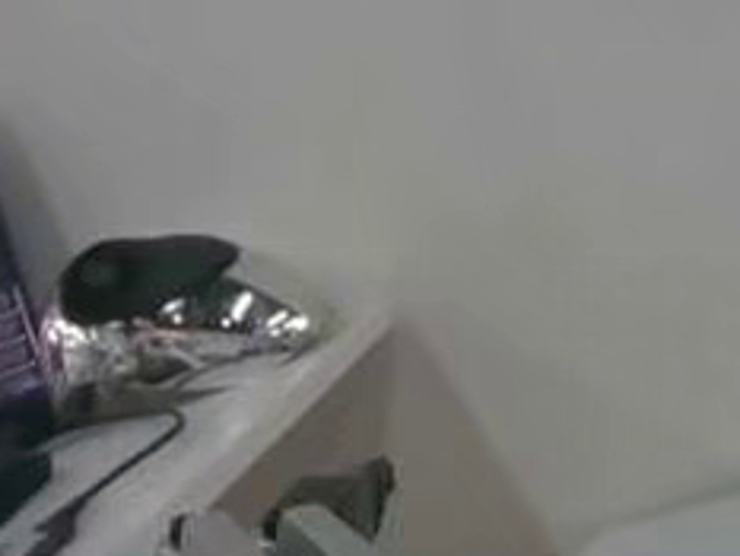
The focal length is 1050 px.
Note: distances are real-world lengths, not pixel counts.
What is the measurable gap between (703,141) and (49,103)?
475 millimetres

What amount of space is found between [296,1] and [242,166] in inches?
4.89

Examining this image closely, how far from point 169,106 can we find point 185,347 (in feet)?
0.580

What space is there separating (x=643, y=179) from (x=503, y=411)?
7.72 inches

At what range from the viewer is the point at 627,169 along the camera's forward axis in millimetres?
666

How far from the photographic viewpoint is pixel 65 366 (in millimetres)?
756

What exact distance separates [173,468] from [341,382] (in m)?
0.256

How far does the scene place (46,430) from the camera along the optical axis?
77.7cm

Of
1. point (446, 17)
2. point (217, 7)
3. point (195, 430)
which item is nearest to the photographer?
point (195, 430)

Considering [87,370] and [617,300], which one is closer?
[617,300]

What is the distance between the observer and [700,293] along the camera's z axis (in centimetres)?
66.9

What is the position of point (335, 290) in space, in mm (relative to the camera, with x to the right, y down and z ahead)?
(-22, 8, 768)

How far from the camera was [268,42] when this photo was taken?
0.734m

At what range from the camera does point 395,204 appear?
73.2 cm

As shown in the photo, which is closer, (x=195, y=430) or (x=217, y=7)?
(x=195, y=430)

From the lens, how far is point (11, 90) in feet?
2.689

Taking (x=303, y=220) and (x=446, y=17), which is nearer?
(x=446, y=17)

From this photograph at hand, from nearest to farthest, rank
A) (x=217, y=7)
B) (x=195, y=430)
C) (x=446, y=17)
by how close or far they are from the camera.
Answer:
(x=195, y=430) < (x=446, y=17) < (x=217, y=7)

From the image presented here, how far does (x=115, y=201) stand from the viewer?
81.3cm

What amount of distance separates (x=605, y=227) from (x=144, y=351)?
0.316 m

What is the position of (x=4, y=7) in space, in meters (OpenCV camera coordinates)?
(-0.259, -0.196, 0.803)

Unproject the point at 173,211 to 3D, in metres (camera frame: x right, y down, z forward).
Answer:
(-0.139, -0.050, 0.797)

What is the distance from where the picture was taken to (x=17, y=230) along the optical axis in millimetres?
849
